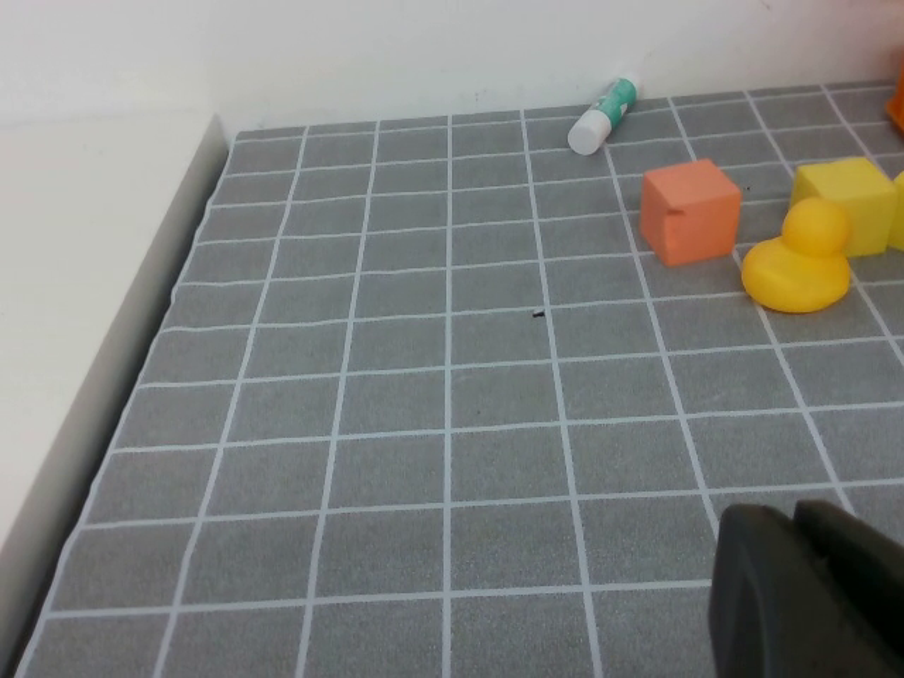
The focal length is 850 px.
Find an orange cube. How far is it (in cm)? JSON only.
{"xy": [690, 213], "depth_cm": 44.1}
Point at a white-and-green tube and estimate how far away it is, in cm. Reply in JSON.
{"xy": [605, 113], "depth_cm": 57.7}
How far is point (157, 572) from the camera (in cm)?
34.0
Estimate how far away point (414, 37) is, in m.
0.606
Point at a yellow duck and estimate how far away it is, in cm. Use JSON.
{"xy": [798, 257], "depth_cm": 41.3}
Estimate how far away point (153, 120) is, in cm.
65.4
